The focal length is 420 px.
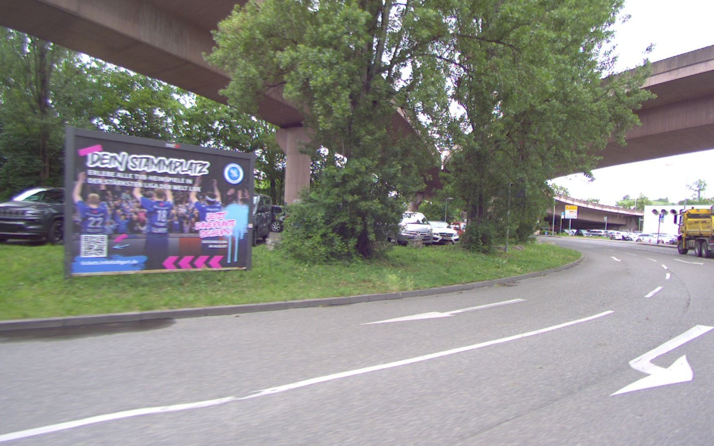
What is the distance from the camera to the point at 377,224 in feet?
43.0

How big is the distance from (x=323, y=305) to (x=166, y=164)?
14.6ft

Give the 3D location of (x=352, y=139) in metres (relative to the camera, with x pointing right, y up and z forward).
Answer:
(-0.14, 2.18, 11.42)

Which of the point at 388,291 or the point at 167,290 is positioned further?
the point at 388,291

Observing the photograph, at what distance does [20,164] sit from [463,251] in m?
27.1

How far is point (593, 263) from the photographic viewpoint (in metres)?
20.5

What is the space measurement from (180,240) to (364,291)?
166 inches

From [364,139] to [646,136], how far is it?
3270 centimetres

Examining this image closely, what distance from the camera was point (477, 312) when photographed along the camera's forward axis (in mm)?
7871

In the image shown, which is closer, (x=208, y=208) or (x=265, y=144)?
(x=208, y=208)

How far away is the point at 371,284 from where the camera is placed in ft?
32.8

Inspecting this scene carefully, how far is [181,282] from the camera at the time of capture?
8.86 metres

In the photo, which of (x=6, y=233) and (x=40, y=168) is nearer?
(x=6, y=233)

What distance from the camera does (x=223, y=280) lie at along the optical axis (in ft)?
30.3

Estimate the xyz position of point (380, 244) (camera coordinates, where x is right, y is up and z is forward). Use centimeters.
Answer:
(93, -86, 1669)

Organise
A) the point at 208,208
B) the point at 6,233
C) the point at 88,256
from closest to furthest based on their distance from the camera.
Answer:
the point at 88,256
the point at 208,208
the point at 6,233

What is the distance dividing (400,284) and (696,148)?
39.1 m

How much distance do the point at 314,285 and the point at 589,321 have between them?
17.7 ft

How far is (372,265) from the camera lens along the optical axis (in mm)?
12098

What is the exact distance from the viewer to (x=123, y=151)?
8.35 metres

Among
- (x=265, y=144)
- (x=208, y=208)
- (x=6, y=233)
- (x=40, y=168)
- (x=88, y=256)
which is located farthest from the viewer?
(x=265, y=144)

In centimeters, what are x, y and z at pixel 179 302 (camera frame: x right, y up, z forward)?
(-307, -133, 712)

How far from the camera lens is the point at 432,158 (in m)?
12.5
